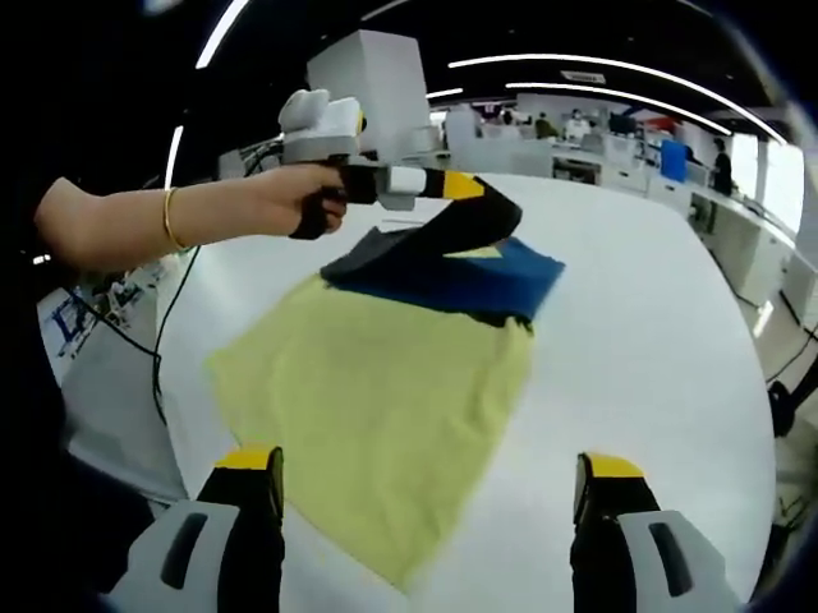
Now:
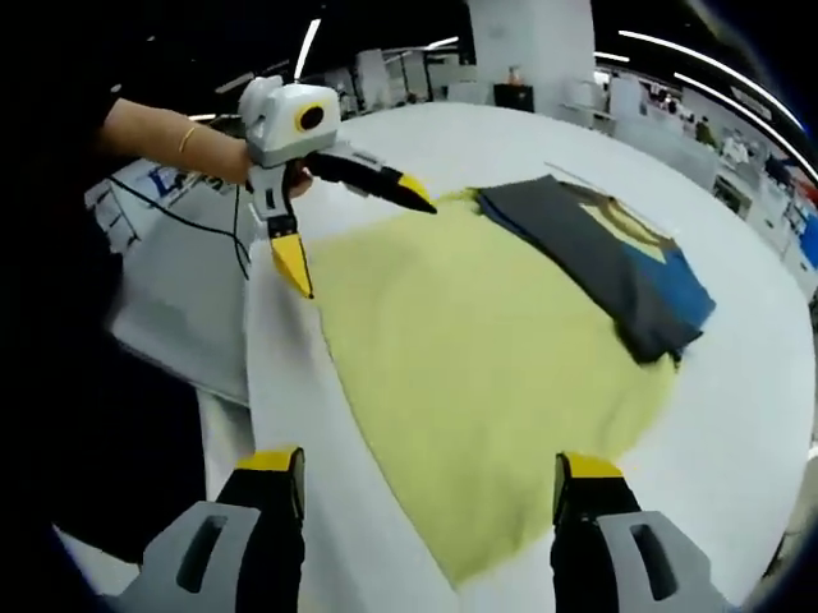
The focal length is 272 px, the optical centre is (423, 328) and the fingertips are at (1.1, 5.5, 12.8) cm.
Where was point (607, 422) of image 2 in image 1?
[475, 398]
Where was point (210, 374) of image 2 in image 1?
[152, 485]
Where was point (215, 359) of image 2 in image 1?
[153, 477]
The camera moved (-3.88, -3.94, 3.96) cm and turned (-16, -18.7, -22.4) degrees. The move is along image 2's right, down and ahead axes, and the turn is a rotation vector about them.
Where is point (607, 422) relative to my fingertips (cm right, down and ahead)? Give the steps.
In image 1: (475, 398)
Lens distortion: too large to triangulate
Depth by eye ≈ 14.7 cm
Right of the camera ≈ 12.6 cm
Down from the camera ≈ 6.4 cm
Offset = (right, down, depth) − fingertips = (12.6, 6.4, 14.7) − (1.1, 5.5, 12.8) = (11.5, 0.9, 1.9) cm
Between the fingers? no
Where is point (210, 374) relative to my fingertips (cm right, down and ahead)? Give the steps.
In image 1: (152, 485)
Lens distortion: too large to triangulate
Depth by eye ≈ 19.2 cm
Right of the camera ≈ -19.8 cm
Down from the camera ≈ 4.3 cm
Offset = (right, down, depth) − fingertips = (-19.8, 4.3, 19.2) − (1.1, 5.5, 12.8) = (-20.9, -1.2, 6.4) cm
Between the fingers? no
